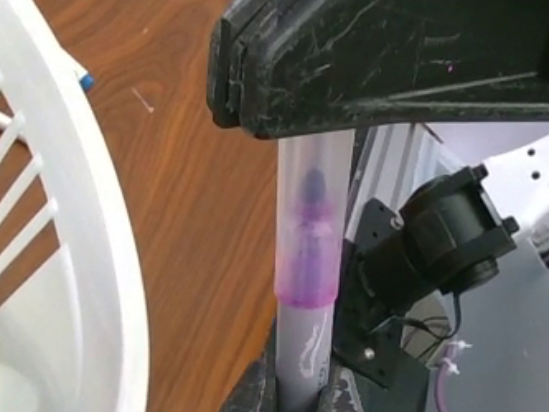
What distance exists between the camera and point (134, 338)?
0.769 feet

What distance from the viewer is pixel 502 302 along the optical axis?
27.66 inches

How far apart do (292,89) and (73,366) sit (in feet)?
0.663

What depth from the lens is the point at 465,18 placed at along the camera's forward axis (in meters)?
0.103

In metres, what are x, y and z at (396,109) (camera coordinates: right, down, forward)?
(0.019, -0.015, 0.101)

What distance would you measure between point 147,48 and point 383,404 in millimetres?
362

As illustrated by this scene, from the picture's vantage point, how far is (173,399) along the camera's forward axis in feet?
1.353

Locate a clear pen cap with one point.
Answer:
[310,173]

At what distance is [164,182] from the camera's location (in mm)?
508

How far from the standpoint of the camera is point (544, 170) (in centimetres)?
45.6

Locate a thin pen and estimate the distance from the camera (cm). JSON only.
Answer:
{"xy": [300, 302], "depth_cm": 11.7}

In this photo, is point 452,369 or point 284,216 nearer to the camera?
point 284,216

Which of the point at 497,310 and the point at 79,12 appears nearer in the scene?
the point at 79,12

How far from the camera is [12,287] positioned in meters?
0.331

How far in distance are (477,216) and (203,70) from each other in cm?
28.9

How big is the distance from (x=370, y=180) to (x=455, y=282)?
8.32 inches

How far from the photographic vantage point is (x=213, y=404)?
429 mm

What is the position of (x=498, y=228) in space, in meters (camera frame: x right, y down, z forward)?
(0.166, 0.016, 0.463)

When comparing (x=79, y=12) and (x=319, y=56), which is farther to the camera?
(x=79, y=12)
